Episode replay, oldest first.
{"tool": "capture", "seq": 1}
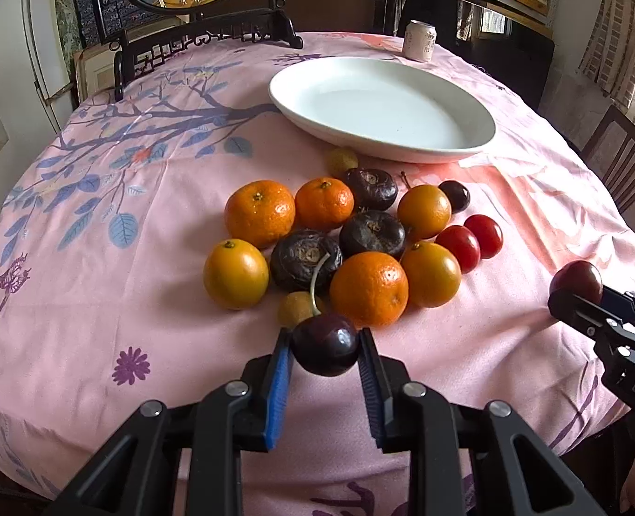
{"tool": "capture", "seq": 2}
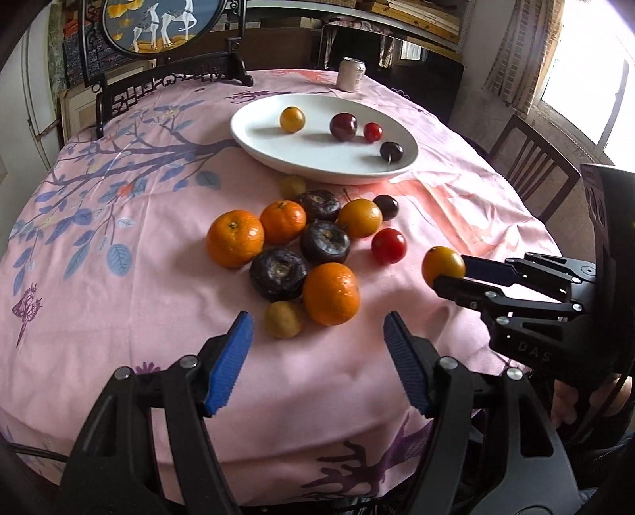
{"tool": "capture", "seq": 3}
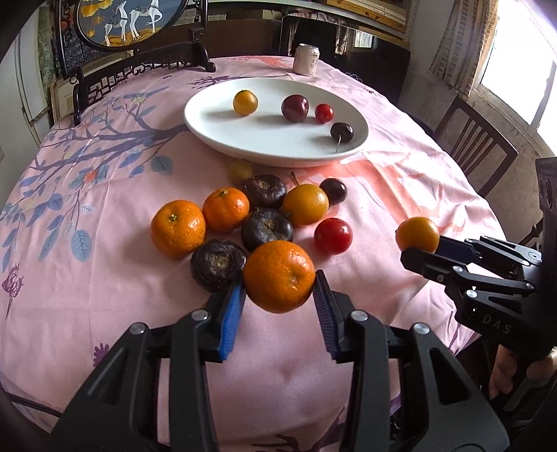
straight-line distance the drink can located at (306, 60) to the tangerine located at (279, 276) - 568 mm
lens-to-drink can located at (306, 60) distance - 443 mm
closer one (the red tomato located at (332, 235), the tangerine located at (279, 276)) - the tangerine
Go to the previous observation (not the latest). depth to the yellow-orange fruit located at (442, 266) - 159 mm
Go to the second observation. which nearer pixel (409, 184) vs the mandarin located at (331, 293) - the mandarin located at (331, 293)
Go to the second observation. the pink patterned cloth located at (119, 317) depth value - 136 mm
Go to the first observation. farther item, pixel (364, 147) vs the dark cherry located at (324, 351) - pixel (364, 147)
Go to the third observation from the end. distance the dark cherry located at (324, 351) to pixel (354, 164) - 154 mm
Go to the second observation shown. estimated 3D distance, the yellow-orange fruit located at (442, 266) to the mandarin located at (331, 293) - 84 mm
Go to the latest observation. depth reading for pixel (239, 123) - 268 mm
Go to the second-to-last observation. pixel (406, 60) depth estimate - 1824 mm
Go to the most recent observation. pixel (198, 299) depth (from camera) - 138 mm
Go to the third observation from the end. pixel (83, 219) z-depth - 195 mm
